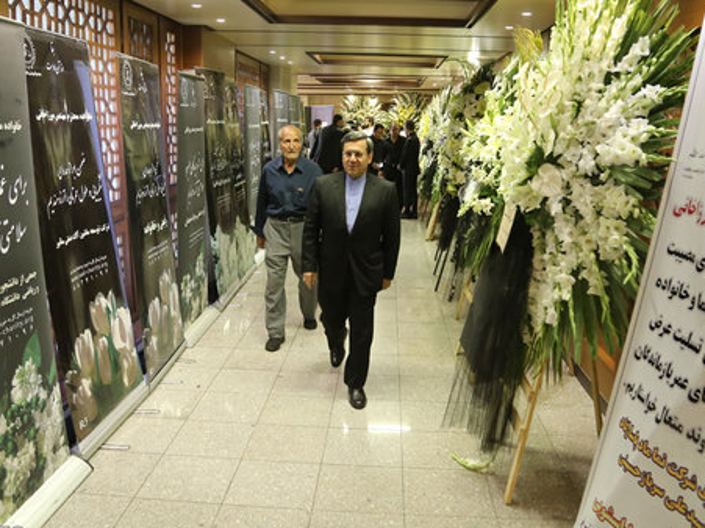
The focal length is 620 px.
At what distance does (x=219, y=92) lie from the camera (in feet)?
17.7

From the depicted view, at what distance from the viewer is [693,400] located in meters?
1.89

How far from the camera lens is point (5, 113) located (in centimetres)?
237

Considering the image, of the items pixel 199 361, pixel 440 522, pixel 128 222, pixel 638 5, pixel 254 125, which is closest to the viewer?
pixel 638 5

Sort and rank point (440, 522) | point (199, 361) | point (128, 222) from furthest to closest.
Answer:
point (199, 361) > point (128, 222) > point (440, 522)

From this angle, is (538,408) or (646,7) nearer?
(646,7)

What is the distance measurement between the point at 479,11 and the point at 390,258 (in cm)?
464

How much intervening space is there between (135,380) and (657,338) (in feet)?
9.34

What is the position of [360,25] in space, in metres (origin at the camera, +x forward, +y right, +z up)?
(8.22, 0.10, 3.18)

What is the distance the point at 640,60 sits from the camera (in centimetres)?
232

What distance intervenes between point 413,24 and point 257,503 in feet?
22.7

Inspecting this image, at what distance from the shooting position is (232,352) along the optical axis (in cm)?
461

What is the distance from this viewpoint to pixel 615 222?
230 cm

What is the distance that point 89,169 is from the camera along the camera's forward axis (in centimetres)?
313

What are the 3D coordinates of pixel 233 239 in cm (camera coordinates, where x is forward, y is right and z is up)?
(607, -117, 24)

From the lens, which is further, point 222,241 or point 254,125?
point 254,125

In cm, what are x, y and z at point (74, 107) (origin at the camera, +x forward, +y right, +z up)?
(300, -137, 77)

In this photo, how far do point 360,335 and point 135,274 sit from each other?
1442mm

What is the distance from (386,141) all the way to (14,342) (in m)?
9.75

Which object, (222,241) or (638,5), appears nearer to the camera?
(638,5)

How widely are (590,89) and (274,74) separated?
13080 mm

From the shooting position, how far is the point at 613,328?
2454 millimetres

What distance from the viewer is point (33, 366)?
8.65 ft
